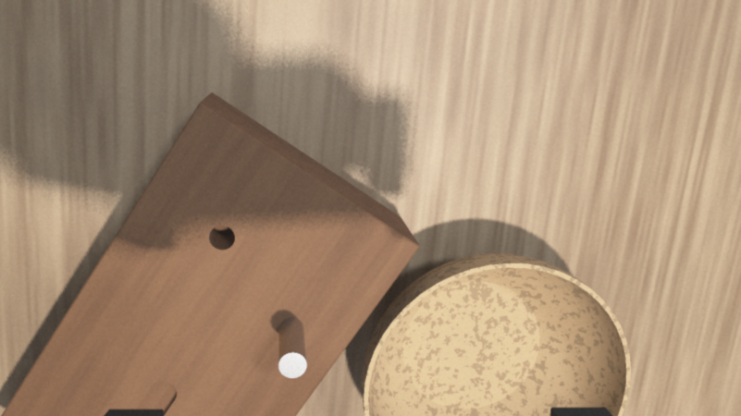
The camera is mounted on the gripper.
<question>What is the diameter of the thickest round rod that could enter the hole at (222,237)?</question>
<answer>0.8 cm.</answer>
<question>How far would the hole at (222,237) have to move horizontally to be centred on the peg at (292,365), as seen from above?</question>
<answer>3.8 cm.</answer>
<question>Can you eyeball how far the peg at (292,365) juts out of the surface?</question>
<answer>2.5 cm.</answer>
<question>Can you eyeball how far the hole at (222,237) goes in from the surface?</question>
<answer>1.6 cm.</answer>
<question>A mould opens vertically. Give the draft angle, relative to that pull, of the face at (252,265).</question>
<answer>90 degrees.</answer>
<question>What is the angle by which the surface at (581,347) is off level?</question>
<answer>56 degrees.</answer>
